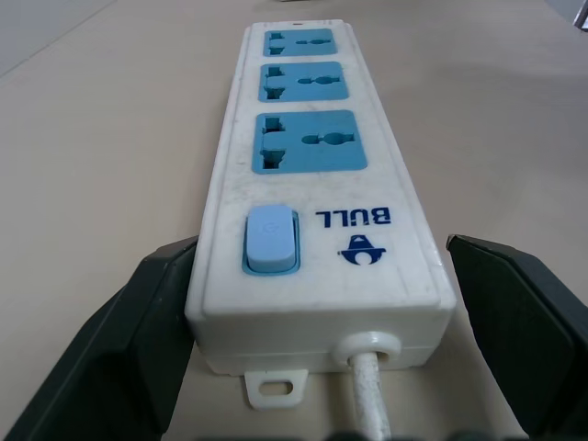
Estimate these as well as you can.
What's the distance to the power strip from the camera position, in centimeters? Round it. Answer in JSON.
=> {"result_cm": 8}
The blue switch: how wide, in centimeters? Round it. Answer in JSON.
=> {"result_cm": 1}
